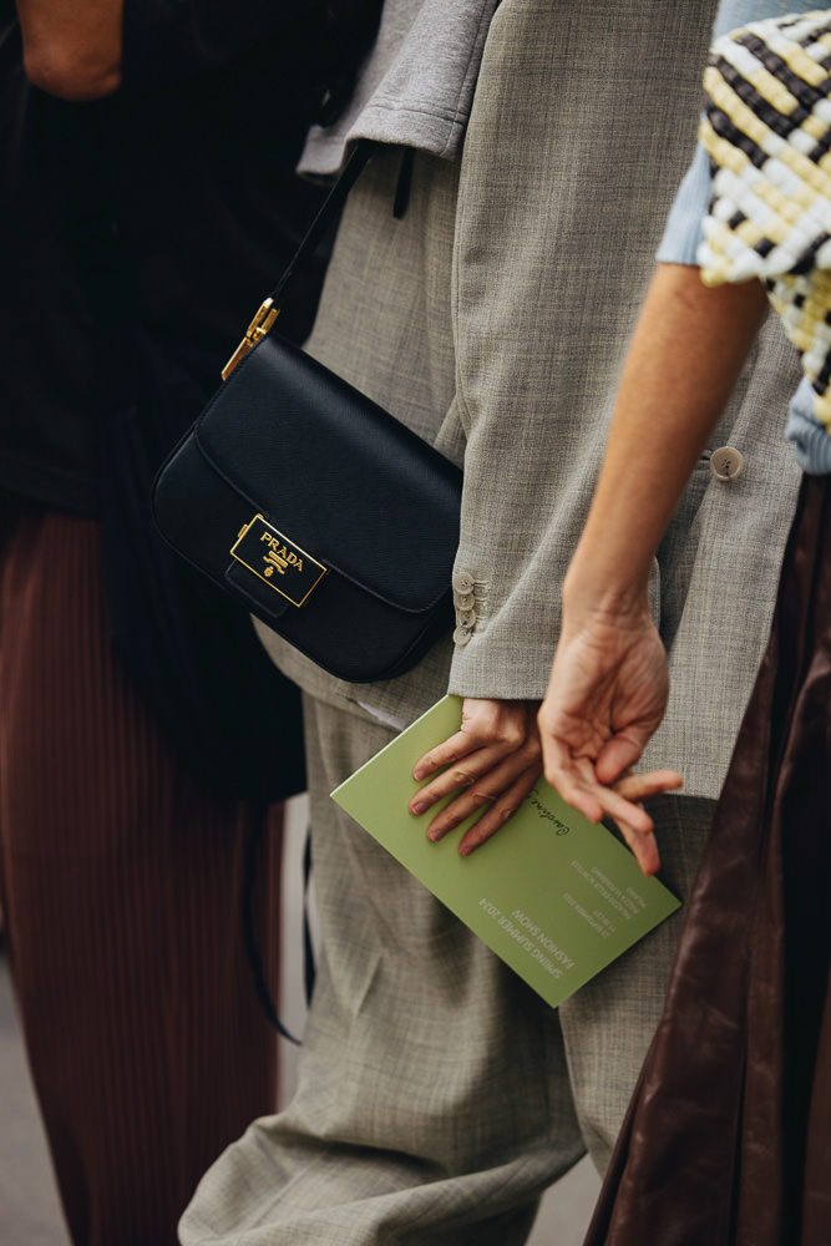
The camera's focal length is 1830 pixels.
Input: To pick up the black leather handbag, how wide is it across? Round it.
Output: About 0.22 meters
Input: Along its longest axis, how long is the gold metal clasp at [277, 561]? Round it.
Output: About 0.05 meters
Input: Work out how long the green invitation card is. Round it.
Output: About 0.18 meters
Input: Compute the real length of the gold strap buckle. Round it.
Output: About 0.06 meters
Input: what depth is the green invitation card at
Round it.
Output: About 1.04 meters
